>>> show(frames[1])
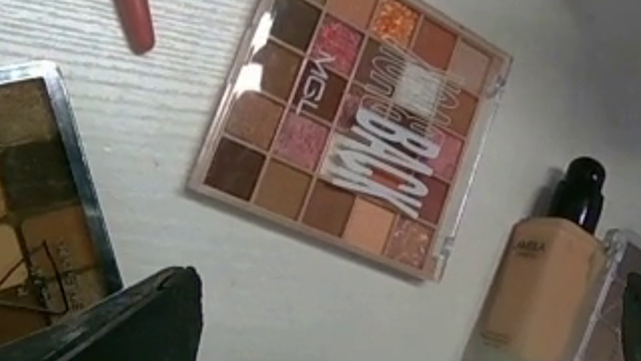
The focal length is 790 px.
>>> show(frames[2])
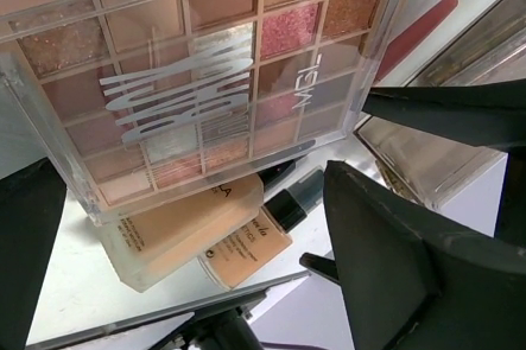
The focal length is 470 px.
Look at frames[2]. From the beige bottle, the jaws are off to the right as seen in the photo.
